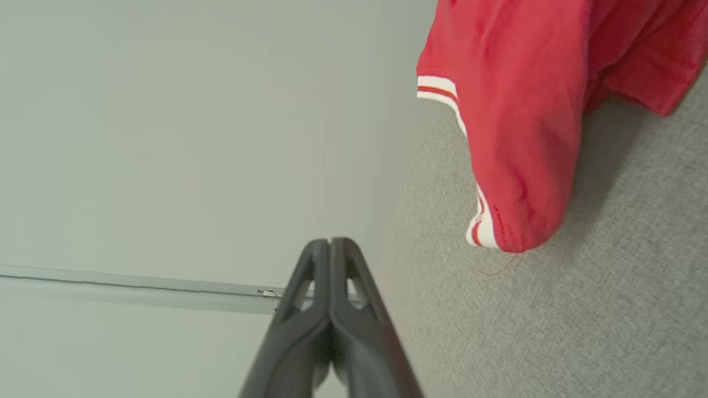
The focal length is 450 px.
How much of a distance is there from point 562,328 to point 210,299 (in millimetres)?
796

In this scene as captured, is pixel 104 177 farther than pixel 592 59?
Yes

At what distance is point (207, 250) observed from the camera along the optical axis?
0.842 metres

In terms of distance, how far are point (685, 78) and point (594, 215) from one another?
2.31 inches

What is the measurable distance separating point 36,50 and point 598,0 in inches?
29.53

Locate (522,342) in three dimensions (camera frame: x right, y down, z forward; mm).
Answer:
(80, 68, 220)

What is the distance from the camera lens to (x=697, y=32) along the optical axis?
141 mm

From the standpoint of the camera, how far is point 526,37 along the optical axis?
159 mm

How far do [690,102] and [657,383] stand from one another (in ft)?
0.308

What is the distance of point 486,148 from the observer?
0.607 feet

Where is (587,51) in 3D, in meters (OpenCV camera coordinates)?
(0.076, -0.048, 0.155)

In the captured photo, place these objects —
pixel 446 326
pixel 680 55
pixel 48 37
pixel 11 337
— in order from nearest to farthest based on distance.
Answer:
pixel 680 55 → pixel 446 326 → pixel 48 37 → pixel 11 337

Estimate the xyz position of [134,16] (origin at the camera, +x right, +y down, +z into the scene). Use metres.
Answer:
(-0.315, -0.263, 0.635)

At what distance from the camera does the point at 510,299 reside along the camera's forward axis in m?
0.232

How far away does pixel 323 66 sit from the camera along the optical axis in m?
0.714

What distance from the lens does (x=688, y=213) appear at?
15.2cm

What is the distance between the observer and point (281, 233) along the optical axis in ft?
2.789

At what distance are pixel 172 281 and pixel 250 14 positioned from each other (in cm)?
51.7

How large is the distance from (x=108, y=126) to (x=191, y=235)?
0.238 m

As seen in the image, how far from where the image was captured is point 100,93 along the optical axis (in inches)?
26.68

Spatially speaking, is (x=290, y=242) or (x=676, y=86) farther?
(x=290, y=242)

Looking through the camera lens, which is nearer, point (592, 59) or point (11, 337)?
point (592, 59)

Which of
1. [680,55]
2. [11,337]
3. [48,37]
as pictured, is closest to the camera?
[680,55]
